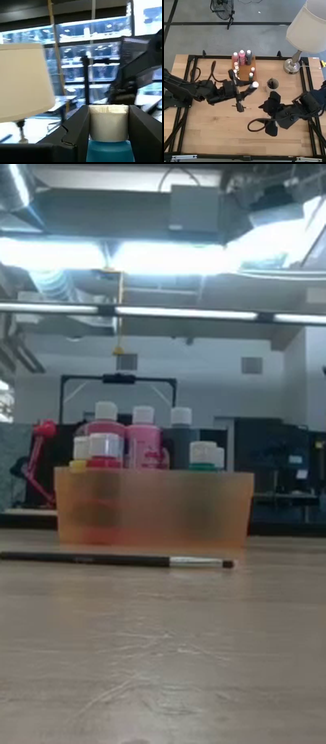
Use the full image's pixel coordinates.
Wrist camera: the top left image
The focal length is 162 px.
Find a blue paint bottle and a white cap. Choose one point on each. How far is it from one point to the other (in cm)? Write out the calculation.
Blue paint bottle: at (109, 151), depth ≈ 9.0 cm
White cap: at (108, 124), depth ≈ 9.5 cm
Offset in the image plane ≈ 1.4 cm
Depth offset = 9.5 − 9.0 = 0.5 cm
Total distance = √(offset in the image plane² + depth offset²) = √(1.4² + 0.5²) = 1.5 cm
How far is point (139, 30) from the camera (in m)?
3.122
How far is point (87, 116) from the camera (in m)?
0.087
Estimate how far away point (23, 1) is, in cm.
335.6
